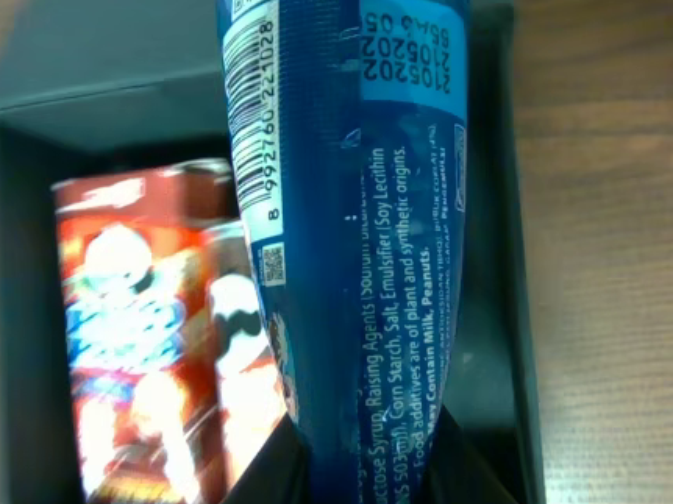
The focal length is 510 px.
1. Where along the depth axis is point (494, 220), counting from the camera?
I'd say 8.8 inches.
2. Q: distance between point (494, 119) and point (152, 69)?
5.5 inches
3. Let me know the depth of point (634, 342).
Its depth is about 8.2 inches.
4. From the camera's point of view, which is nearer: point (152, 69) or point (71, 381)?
Going with point (152, 69).
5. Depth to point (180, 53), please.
Maybe 7.3 inches.
